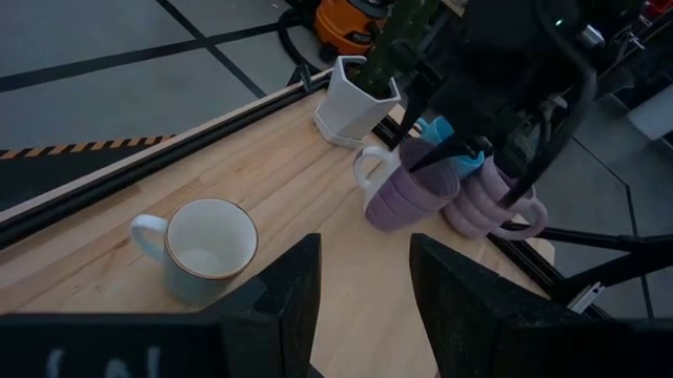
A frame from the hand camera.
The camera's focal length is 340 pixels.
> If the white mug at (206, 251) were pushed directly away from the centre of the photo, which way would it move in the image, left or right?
left
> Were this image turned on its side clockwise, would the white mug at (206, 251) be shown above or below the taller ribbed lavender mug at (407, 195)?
above
